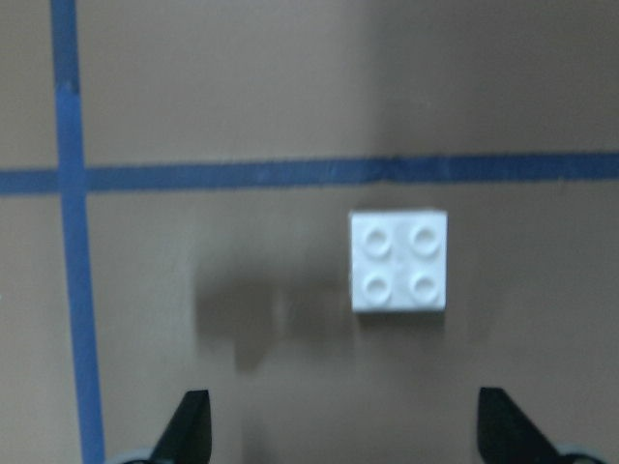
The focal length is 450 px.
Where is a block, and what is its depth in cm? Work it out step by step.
Location: (398, 246)
Edge pixels: (397, 211), (399, 311)
Size in the image = √((399 - 397)² + (311 - 211)²) = 100 px
Real size ≈ 3.5 cm
Depth = focal length × real size / size in the image = 450 × 3.5 / 100 = 15.8 cm
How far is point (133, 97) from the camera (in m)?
0.169
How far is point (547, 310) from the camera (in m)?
0.173
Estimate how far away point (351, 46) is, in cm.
16.5
